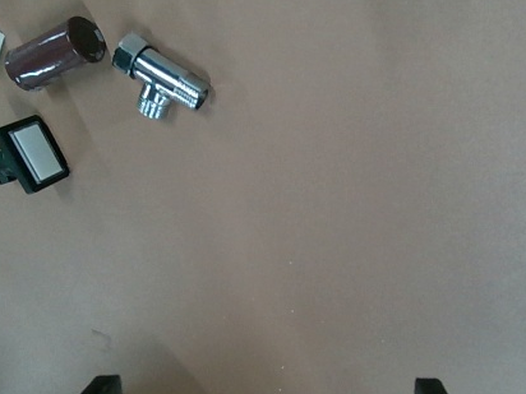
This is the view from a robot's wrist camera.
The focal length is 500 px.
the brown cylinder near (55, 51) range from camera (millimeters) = 301
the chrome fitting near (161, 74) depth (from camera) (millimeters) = 298
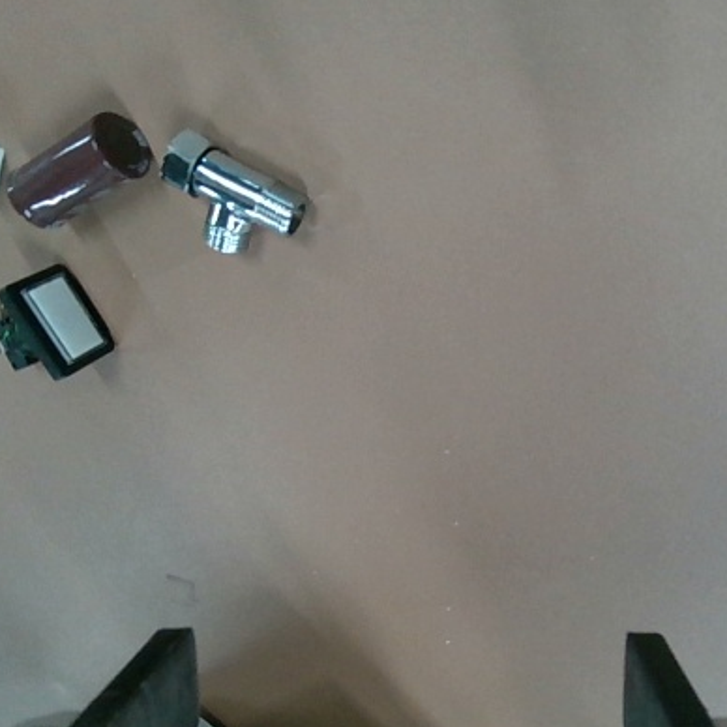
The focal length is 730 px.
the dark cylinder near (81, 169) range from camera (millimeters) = 302
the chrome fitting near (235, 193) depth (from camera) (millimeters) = 297
